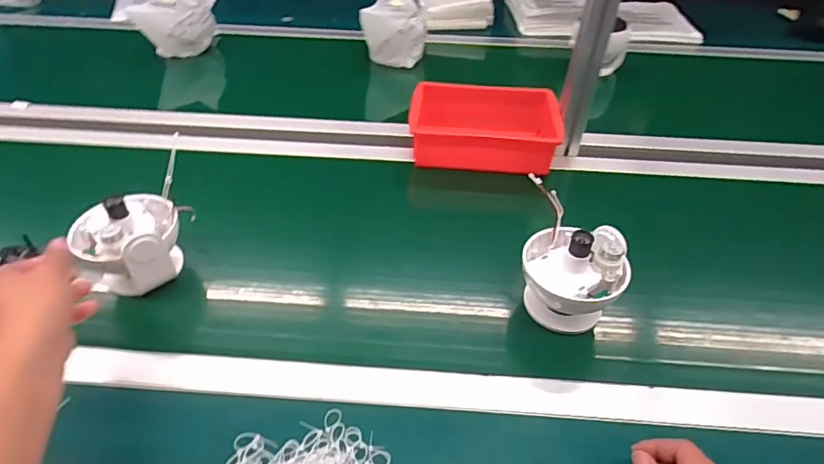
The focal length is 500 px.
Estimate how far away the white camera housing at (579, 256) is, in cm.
60.2
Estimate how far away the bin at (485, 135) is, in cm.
85.6
